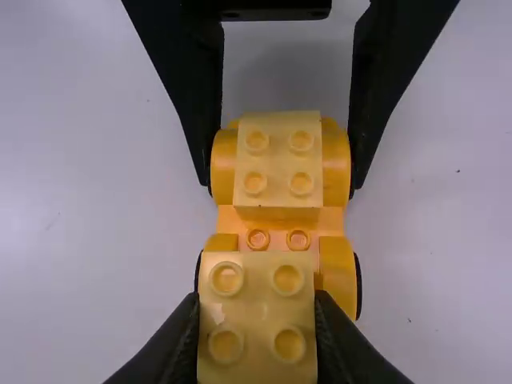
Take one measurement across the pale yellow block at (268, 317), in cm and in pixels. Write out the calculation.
Real size ≈ 3.0 cm
Opposite edges: (201, 317), (314, 317)
Apparent size = 314 − 201 = 113 px
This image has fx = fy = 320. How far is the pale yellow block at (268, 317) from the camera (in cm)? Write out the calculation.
Depth = focal length × real size / apparent size = 320 × 3.0 / 113 = 8.5 cm
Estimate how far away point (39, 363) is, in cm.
13.5
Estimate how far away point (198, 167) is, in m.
0.130
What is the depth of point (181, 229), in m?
0.151
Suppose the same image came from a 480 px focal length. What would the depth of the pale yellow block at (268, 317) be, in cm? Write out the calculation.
Depth = focal length × real size / apparent size = 480 × 3.0 / 113 = 12.7 cm
